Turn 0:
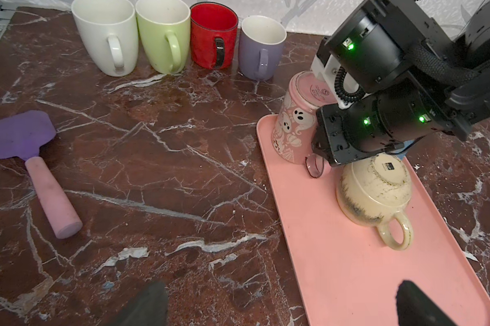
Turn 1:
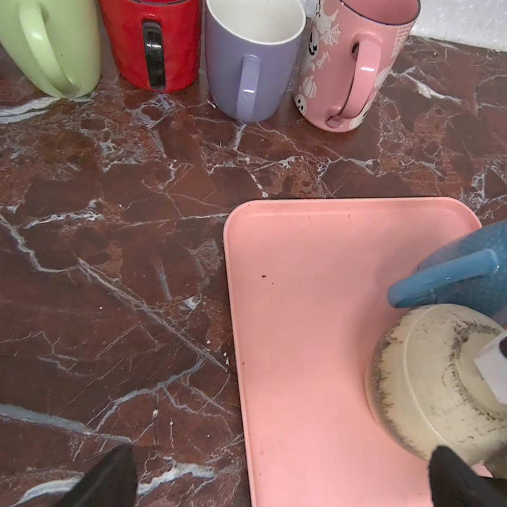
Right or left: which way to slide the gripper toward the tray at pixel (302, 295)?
right
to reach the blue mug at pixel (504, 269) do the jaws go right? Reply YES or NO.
YES
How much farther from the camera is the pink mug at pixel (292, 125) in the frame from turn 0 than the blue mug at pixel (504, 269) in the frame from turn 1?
0.170m
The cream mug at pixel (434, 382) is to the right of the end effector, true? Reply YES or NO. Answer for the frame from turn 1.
YES
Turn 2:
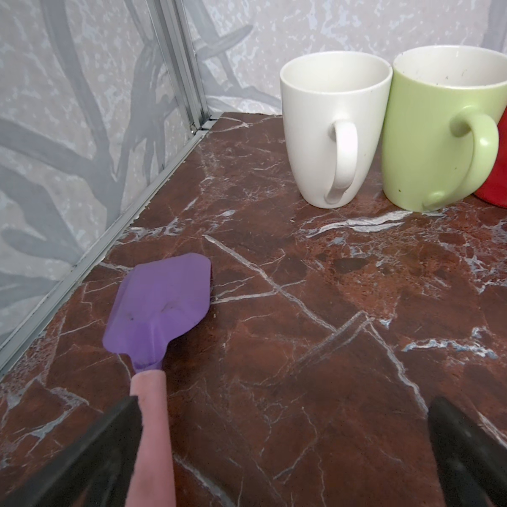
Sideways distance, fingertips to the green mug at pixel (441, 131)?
right 0.106m
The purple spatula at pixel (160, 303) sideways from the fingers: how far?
left 0.080m
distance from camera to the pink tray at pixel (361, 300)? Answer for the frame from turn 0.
about 0.357m
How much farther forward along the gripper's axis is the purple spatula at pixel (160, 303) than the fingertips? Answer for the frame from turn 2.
about 0.090m
